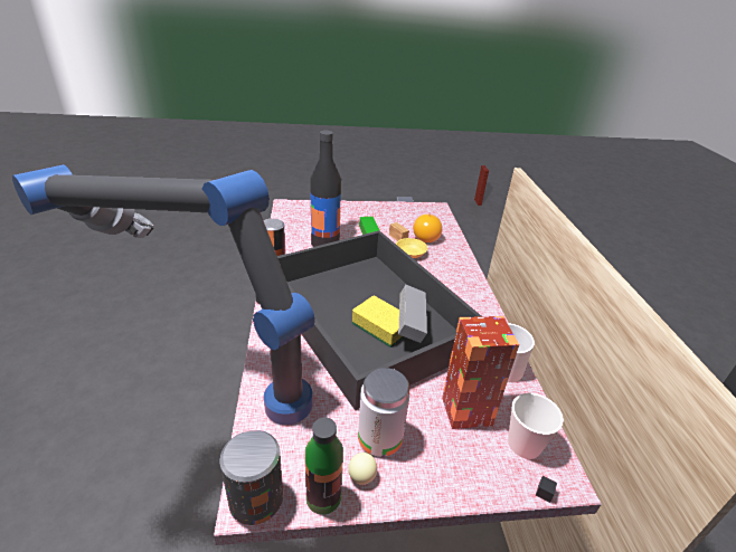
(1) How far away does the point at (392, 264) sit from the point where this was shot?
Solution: 113.4cm
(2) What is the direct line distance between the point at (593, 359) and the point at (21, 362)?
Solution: 227.6cm
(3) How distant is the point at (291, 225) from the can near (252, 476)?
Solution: 83.2cm
